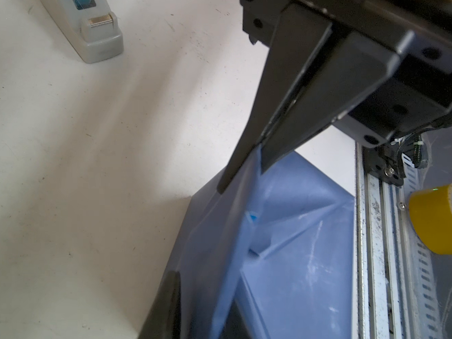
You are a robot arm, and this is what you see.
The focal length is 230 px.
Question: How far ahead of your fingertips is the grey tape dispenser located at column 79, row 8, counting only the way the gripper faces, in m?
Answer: 0.225 m

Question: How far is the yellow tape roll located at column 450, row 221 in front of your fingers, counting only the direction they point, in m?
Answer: 0.169 m

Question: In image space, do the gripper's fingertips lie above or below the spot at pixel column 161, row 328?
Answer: above

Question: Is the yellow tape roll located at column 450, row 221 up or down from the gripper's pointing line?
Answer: down

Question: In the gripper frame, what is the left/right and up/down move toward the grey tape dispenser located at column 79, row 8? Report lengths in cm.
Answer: left 12.3 cm and up 10.8 cm

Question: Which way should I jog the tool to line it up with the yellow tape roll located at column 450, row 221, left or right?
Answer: right

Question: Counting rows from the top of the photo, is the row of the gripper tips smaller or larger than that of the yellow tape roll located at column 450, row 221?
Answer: larger

